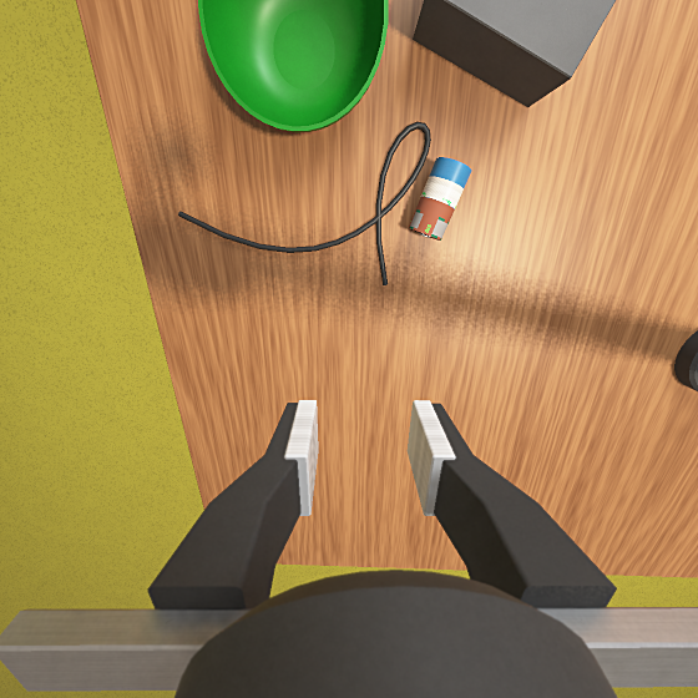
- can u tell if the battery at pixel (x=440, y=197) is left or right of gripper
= right
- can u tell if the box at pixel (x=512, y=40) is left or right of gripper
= right
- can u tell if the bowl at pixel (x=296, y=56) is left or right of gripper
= left
